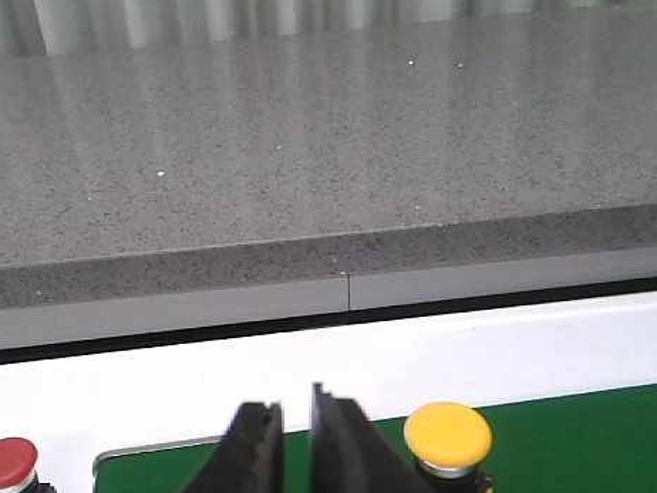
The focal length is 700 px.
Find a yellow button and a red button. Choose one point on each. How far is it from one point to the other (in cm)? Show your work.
Yellow button: pixel (445, 435), depth: about 32.8 cm
Red button: pixel (6, 461), depth: about 41.9 cm
Offset across the image: about 24.5 cm
Depth offset = 41.9 - 32.8 = 9.1 cm
Straight-line distance = sqrt(offset across the image^2 + depth offset^2) = sqrt(24.5^2 + 9.1^2) = 26.1 cm
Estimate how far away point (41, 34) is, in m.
1.09
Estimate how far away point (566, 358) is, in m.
0.56
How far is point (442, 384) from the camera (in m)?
0.55
